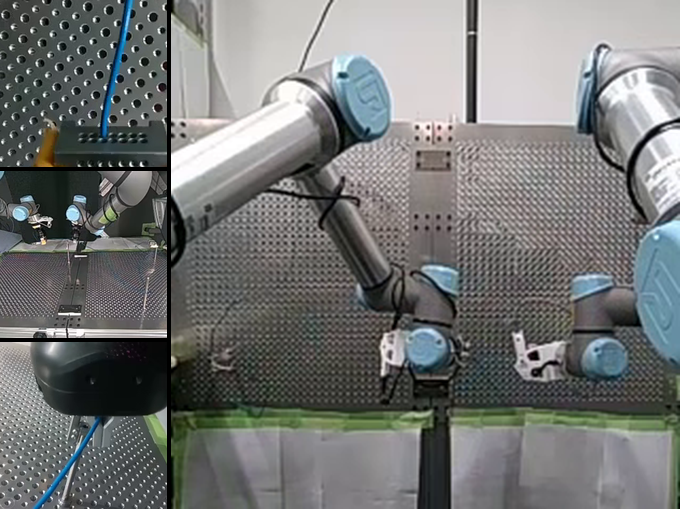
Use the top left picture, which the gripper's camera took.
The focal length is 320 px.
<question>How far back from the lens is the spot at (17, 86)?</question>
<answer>333 millimetres.</answer>
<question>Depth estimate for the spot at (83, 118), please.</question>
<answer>319 millimetres.</answer>
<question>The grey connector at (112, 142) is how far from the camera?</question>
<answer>112 millimetres.</answer>
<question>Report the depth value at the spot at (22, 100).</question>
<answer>334 millimetres.</answer>
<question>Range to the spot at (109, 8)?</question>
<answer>296 millimetres.</answer>
